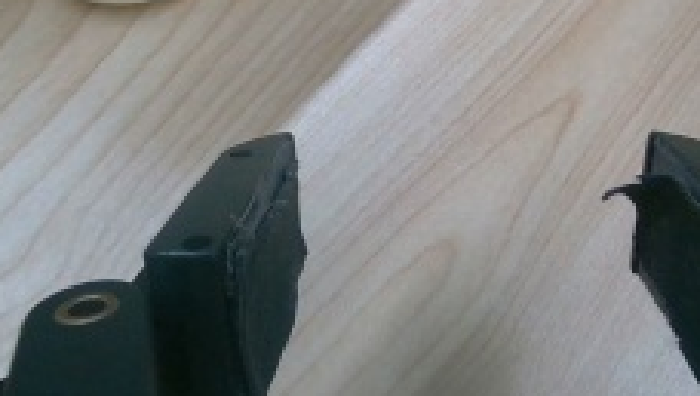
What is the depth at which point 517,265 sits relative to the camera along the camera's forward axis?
14.1 cm

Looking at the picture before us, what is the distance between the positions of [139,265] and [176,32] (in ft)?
0.19

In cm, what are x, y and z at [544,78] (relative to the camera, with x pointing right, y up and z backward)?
(4.8, 3.0, -16.0)

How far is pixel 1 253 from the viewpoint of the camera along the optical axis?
0.475 feet

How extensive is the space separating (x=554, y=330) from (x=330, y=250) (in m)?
0.05

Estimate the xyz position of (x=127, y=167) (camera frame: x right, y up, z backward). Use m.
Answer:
(-0.048, 0.007, -0.152)

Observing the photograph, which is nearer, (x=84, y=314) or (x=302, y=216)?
(x=84, y=314)

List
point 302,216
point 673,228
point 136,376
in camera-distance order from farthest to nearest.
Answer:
point 302,216 > point 673,228 > point 136,376

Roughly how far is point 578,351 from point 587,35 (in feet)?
0.27

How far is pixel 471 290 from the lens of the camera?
0.455 ft

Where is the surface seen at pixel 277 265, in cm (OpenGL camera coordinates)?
(-0.9, -0.9, -9.0)

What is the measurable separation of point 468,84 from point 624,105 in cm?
3.9

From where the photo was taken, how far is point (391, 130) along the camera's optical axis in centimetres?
15.5

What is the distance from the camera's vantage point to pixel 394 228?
145mm

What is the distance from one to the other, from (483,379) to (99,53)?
11.5cm

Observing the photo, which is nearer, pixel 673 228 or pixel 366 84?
pixel 673 228

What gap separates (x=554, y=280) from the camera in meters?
0.14

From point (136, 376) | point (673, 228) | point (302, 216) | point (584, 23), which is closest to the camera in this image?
point (136, 376)

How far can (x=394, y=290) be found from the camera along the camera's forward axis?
13.9 centimetres

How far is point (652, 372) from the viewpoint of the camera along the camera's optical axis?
13.1 cm

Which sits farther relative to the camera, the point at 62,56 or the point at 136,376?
the point at 62,56

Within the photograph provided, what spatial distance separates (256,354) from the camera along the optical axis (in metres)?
0.08

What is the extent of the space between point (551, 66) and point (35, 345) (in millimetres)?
131
